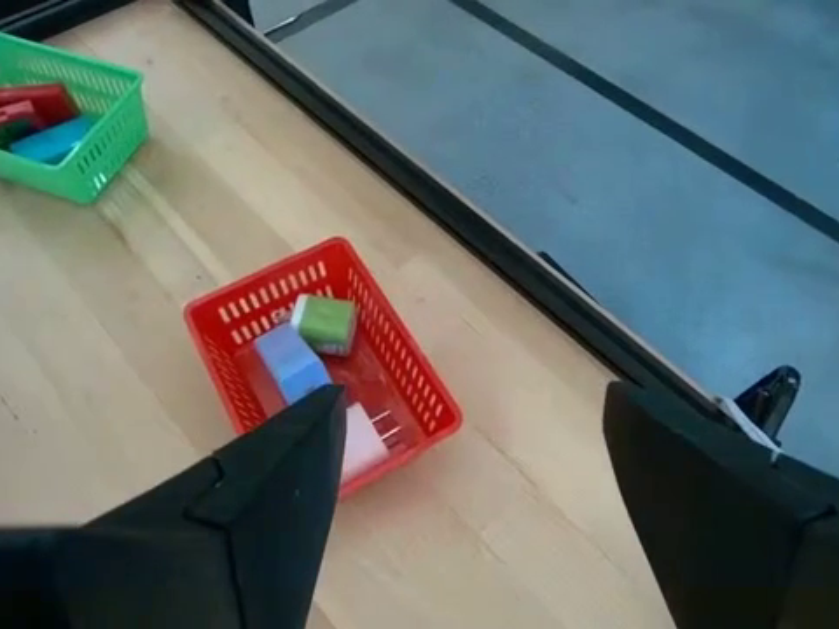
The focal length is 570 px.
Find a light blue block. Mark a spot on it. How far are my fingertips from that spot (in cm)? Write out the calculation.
Where the fingertips would meet: at (485, 409), depth ≈ 10.9 cm
Light blue block: at (298, 369), depth ≈ 32.8 cm
Ahead = object depth - fingertip depth = 32.8 - 10.9 = 21.9 cm
Right of the fingertips ≈ -8.7 cm
Down from the fingertips ≈ 1.4 cm
Total distance = √(ahead² + right² + down²) = √(21.9² + (-8.7)² + 1.4²) = 23.6 cm
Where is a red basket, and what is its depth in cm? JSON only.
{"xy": [387, 374], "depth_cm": 39.2}
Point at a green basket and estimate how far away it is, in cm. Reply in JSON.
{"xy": [2, 60], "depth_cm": 47.7}
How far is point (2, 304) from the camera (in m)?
0.409
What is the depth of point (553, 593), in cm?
33.1
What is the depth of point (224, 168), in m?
0.481
